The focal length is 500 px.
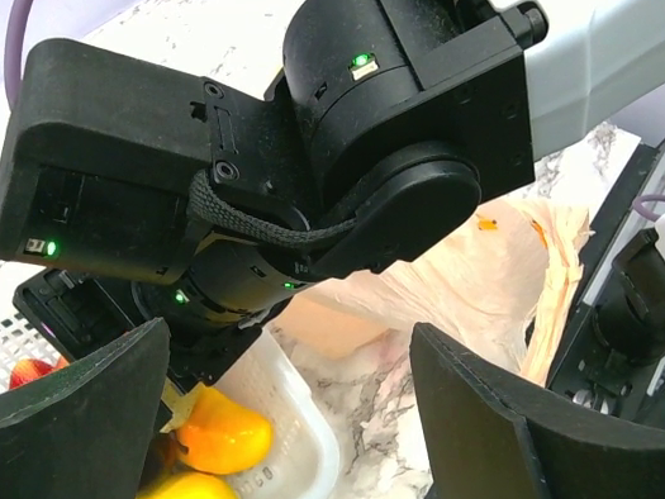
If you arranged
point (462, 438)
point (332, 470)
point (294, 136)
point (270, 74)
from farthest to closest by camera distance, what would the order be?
point (270, 74), point (332, 470), point (294, 136), point (462, 438)

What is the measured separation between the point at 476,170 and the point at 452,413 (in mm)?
71

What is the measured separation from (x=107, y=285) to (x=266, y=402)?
18.3 centimetres

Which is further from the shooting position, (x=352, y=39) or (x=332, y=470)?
(x=332, y=470)

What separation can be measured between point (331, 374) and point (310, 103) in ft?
1.11

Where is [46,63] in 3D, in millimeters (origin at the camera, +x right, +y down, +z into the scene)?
(-78, -51, 133)

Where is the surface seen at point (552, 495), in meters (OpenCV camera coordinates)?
(0.028, 0.031, 0.063)

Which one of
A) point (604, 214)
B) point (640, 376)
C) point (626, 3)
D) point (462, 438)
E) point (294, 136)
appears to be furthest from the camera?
point (604, 214)

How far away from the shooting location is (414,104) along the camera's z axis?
0.13 metres

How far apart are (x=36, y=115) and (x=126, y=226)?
0.133 ft

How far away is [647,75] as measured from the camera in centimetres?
15.0

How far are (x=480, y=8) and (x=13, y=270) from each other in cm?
52.8

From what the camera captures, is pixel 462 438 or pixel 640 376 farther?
pixel 640 376

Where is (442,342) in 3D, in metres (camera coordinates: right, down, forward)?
(0.027, 0.023, 0.122)

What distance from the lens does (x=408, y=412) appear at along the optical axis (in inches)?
17.18

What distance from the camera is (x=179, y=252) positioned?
0.17m

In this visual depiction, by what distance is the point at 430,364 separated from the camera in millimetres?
125

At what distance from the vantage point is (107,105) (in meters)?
0.14

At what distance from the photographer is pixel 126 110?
5.43 inches

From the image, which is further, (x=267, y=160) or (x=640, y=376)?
(x=640, y=376)

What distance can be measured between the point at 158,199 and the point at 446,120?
0.09 metres

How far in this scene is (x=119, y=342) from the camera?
0.392 ft

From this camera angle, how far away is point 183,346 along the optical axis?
250mm
